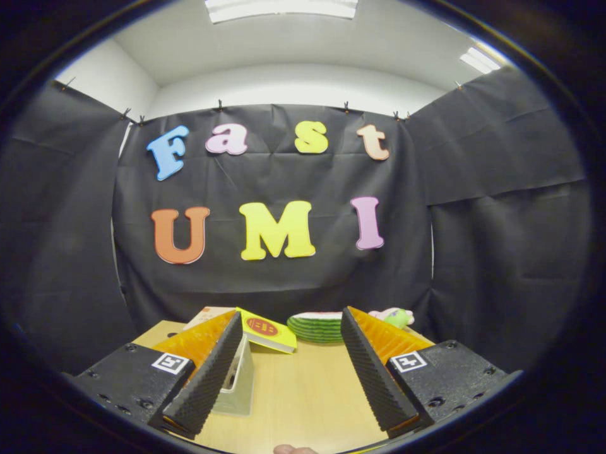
depth from camera for the green-striped watermelon-like plush located at [319, 328]
I need it in cm. -> Around 60.0 centimetres.
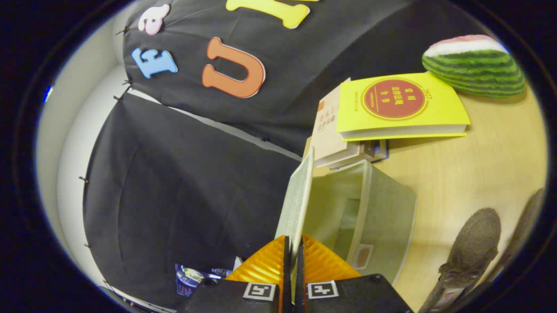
depth from camera for the point at [225, 204]
I need it in cm. -> Around 103.0 centimetres.
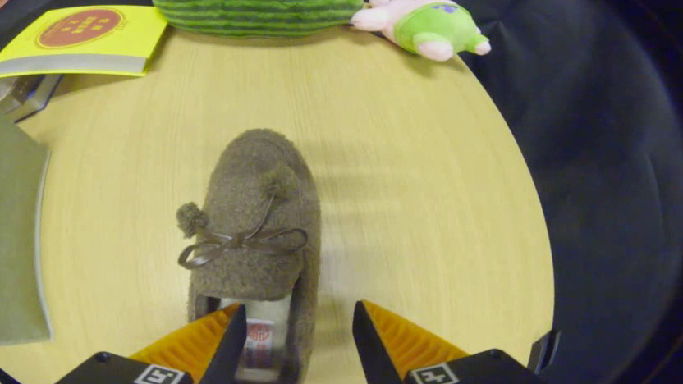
depth from camera for the wooden table located at [420, 190]
I need it in cm. -> Around 26.3 centimetres.
